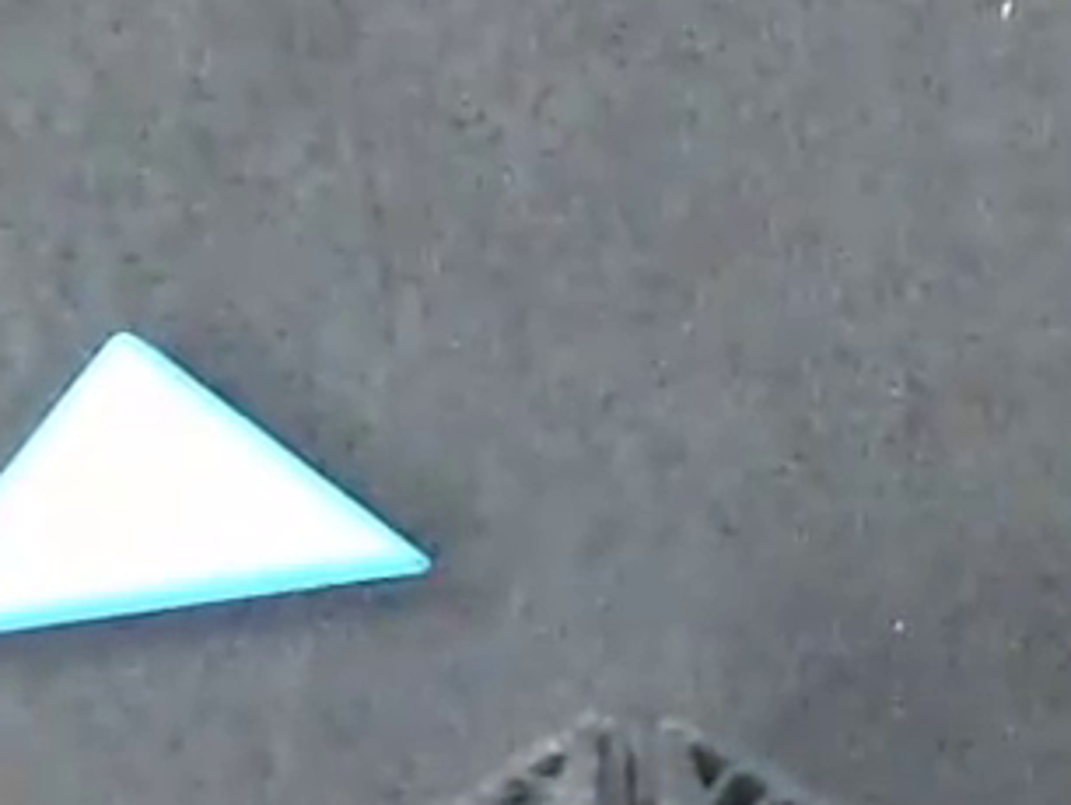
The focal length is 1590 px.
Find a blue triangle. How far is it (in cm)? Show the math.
Pixel: (131, 505)
Endpoints: (118, 334), (157, 611)
Size in pixels = sqrt((157 - 118)^2 + (611 - 334)^2) = 280 px
Real size: about 2.5 cm
Depth = focal length * real size / size in pixels = 1590 * 2.5 / 280 = 14.2 cm
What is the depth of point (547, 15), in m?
0.156
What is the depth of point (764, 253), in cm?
15.3
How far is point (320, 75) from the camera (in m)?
0.155
